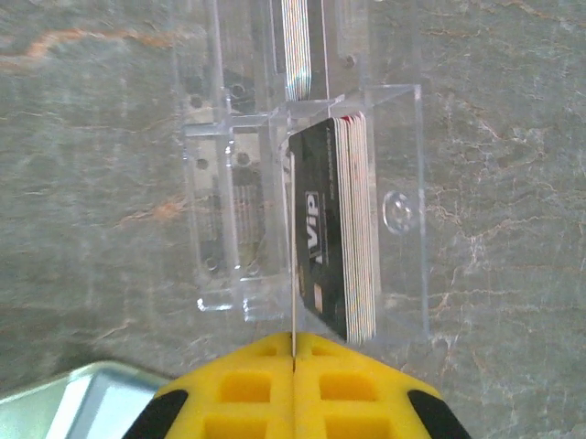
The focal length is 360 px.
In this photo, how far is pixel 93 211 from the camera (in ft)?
0.690

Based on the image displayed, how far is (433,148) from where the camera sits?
24.1 cm

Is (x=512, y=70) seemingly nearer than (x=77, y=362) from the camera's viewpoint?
No

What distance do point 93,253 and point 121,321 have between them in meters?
0.045

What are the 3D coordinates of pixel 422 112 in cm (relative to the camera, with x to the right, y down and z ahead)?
(8.4, -7.0, 23.7)

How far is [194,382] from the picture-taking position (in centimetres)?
6.6

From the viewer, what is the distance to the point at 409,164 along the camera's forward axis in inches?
9.40

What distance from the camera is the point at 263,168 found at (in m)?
0.224

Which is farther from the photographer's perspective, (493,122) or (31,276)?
(493,122)

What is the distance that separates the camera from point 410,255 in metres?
0.245

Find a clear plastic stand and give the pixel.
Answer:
(403,210)

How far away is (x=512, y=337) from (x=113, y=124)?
1.011ft

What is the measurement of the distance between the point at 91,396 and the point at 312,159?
7.51 inches

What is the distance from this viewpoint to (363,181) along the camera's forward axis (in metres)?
0.132

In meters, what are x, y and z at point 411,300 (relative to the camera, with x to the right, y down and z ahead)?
(0.080, 0.058, 0.248)

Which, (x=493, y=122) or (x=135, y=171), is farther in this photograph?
(x=493, y=122)

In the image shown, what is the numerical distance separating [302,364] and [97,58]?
0.212 metres

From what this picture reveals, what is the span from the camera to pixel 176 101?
0.212 metres
